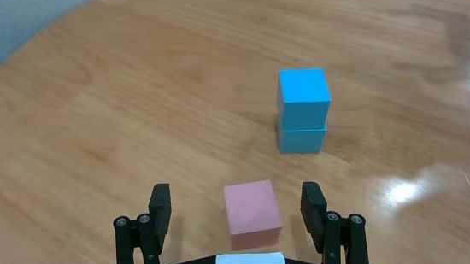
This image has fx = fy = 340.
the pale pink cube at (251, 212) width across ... 3.0 cm
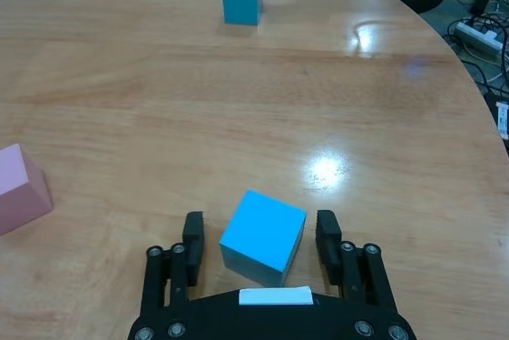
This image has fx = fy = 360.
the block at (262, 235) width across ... 3.0 cm
